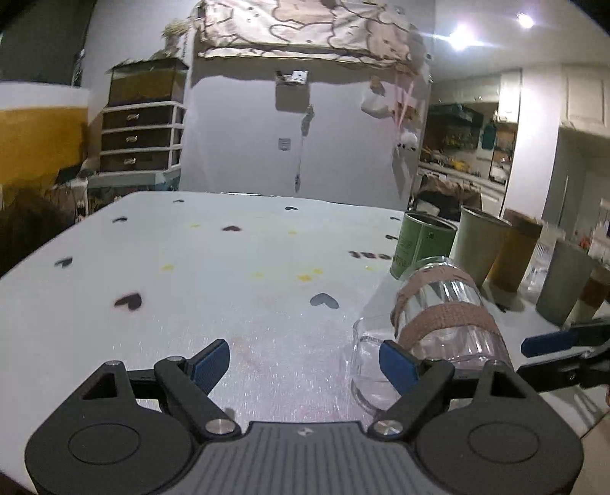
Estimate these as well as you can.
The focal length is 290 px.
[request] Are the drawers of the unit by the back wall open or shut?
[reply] The drawers are shut.
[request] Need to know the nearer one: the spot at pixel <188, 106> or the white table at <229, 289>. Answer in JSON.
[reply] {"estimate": "white table at <229, 289>"}
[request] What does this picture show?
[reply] A black gripper with blue pads faces a white table with dark heart shapes, a clear container with brown bands and several cylindrical containers, with a kitchen in the background.
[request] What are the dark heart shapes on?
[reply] The white tabletop
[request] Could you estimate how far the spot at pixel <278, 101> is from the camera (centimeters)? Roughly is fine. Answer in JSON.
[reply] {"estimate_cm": 105}
